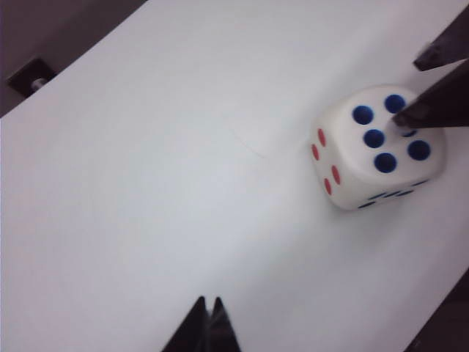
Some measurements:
**How much space is there between your fingertips and the dice?**
~7 in

